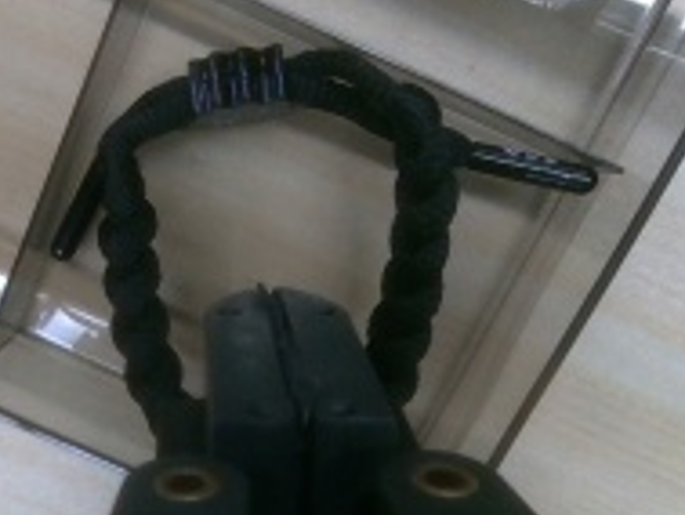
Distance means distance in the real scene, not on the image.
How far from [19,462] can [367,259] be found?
71mm

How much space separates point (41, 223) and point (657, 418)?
10.9 centimetres

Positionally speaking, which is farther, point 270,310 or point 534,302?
point 534,302

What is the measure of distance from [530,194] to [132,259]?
69mm

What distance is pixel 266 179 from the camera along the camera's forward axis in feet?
0.42

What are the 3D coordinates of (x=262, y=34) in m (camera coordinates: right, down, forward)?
(-0.013, -0.035, 0.126)

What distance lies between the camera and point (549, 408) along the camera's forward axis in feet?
0.46

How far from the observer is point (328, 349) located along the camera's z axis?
0.296 ft

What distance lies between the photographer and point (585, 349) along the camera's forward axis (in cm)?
13.9

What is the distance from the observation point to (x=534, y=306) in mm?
137

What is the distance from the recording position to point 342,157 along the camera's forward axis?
130mm

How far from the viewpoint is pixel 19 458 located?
0.13m

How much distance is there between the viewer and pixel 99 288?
129 millimetres

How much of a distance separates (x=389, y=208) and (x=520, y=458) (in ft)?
0.16

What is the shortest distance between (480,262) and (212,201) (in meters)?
0.04

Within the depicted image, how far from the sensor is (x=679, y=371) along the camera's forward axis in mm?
142

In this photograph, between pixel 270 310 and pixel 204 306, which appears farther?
pixel 204 306

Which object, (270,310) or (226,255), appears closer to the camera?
(270,310)

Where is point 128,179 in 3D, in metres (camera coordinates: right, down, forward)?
(-0.026, -0.010, 0.094)

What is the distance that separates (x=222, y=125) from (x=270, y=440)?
2.51 inches

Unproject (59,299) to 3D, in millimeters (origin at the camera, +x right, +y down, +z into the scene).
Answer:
(-48, 7, 129)
